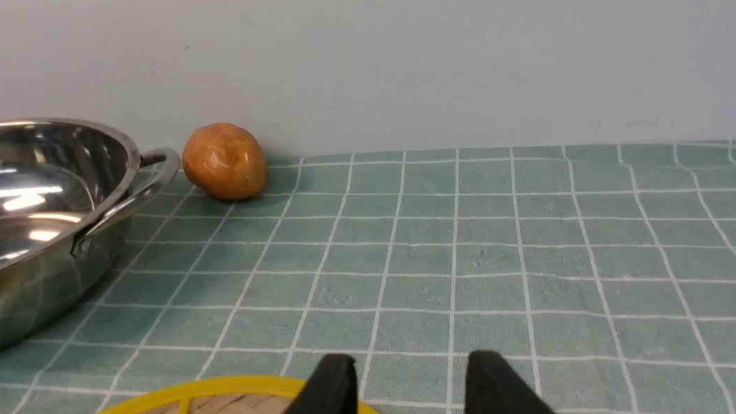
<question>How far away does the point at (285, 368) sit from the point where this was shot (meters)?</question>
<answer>0.334 m</answer>
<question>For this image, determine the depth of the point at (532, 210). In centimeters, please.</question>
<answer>46.8 cm</answer>
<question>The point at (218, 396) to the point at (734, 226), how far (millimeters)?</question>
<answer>347 mm</answer>
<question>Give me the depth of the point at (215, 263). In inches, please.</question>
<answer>17.5 in</answer>
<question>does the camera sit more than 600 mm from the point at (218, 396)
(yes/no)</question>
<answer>no</answer>
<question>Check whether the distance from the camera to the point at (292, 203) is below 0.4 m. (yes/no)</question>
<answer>no</answer>
